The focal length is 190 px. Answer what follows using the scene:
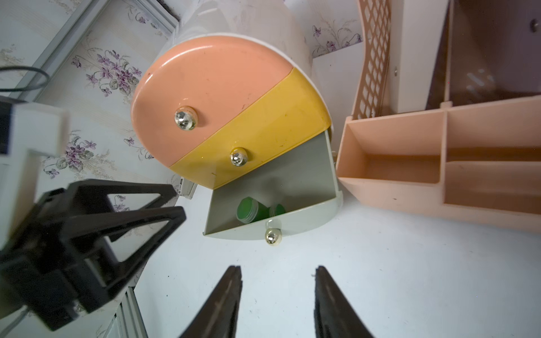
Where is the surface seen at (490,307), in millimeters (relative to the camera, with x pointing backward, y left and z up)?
(-160, -185, -110)

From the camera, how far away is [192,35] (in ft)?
0.511

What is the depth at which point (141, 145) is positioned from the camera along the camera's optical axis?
58.4cm

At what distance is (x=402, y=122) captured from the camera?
18.4cm

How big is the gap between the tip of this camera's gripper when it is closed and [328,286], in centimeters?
2.9

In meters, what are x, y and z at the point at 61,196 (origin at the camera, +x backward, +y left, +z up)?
(-0.144, 0.161, -0.020)

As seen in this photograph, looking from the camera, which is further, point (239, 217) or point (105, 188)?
point (239, 217)

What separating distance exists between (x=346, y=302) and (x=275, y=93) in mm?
155

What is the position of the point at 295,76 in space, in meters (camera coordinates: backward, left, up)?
(-0.165, -0.020, 0.074)

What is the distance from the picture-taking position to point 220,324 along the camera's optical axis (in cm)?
6.7

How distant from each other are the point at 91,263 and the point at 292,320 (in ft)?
0.766

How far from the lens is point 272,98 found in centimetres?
18.0

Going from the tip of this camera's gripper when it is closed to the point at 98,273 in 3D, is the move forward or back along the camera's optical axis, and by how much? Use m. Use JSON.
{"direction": "forward", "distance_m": 0.041}

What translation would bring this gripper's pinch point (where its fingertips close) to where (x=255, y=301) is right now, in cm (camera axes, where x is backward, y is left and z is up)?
(-20.3, 2.7, -14.6)

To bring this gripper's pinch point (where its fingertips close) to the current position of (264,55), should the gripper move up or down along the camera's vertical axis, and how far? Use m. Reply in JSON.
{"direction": "up", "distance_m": 0.136}

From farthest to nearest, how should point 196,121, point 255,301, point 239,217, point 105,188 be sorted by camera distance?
point 255,301, point 239,217, point 196,121, point 105,188

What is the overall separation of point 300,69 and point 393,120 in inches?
4.03

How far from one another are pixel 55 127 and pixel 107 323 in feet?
2.353

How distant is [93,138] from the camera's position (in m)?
0.509

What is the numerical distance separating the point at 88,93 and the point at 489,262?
792 millimetres

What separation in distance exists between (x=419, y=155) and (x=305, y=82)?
0.536 feet

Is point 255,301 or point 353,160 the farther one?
point 255,301

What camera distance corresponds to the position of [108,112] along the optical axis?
0.524 m

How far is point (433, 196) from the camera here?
0.161m

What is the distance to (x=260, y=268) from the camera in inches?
12.48

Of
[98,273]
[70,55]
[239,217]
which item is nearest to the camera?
[98,273]
